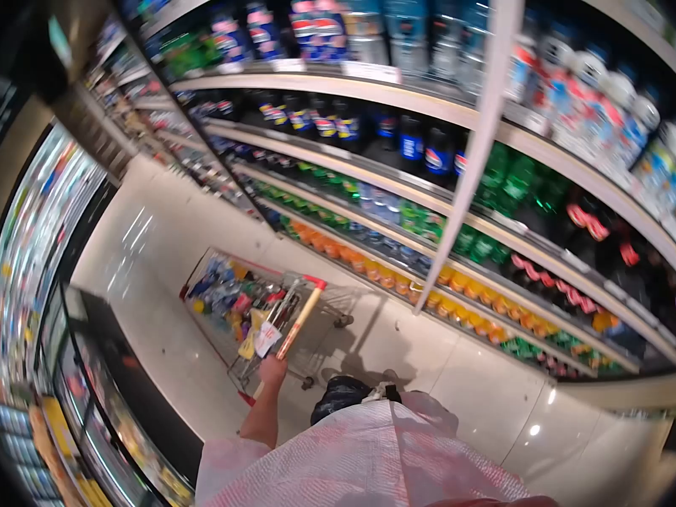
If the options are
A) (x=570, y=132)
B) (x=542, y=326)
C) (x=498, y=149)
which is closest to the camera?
(x=570, y=132)

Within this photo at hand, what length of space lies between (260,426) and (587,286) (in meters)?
0.952

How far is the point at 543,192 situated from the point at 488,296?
0.661 m

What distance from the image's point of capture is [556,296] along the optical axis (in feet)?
2.128

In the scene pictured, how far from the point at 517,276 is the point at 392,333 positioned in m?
1.043

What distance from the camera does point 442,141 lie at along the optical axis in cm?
50.0

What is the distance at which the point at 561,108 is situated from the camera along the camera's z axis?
0.865 feet

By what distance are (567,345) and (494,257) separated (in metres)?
0.718

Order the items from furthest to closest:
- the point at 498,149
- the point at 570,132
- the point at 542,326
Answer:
the point at 542,326 > the point at 498,149 > the point at 570,132

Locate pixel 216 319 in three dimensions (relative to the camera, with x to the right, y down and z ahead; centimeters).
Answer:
(-61.2, 32.8, 117.6)

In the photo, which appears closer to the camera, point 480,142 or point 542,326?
point 480,142

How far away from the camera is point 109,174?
348.0 centimetres

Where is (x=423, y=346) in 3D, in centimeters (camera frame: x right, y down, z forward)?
(57.4, 62.7, 161.1)

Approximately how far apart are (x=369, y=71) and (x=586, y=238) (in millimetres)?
637

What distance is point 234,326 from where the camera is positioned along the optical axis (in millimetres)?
1290

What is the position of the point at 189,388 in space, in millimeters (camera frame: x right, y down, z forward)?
(-1194, 1065, 1618)

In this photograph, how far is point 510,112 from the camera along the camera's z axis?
12.24 inches

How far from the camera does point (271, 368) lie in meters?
0.715

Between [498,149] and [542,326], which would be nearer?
[498,149]

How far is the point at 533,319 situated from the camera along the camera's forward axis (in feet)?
2.908

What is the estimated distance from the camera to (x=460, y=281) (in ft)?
3.510

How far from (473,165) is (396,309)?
1.442 m
